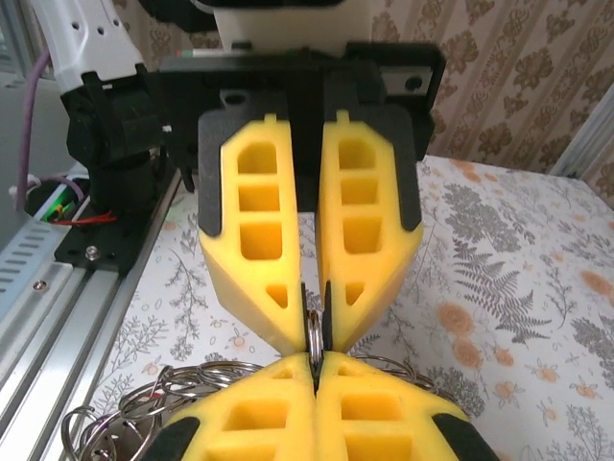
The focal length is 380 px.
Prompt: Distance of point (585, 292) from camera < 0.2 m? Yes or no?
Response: No

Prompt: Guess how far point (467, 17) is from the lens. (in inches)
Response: ~23.6 in

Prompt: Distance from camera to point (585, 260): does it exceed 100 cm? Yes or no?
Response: No

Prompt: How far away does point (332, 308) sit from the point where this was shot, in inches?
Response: ~3.6 in

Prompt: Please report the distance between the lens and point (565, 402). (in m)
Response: ~0.340 m

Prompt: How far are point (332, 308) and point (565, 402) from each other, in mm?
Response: ~366 mm

